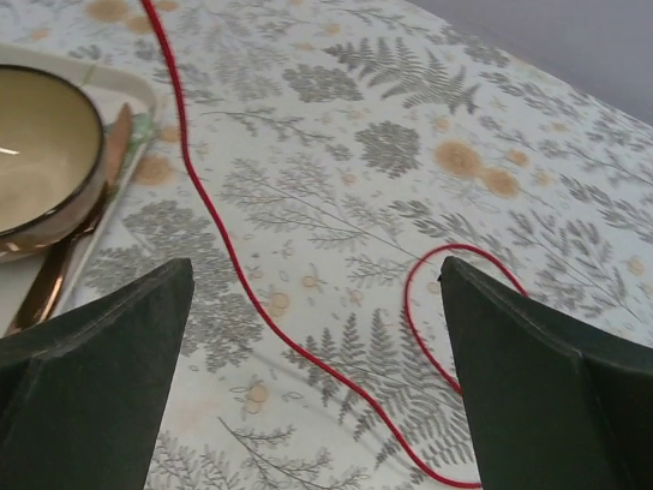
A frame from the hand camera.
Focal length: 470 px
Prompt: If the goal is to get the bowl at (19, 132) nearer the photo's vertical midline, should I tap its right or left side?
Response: left

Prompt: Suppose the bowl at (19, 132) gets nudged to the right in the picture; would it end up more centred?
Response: yes

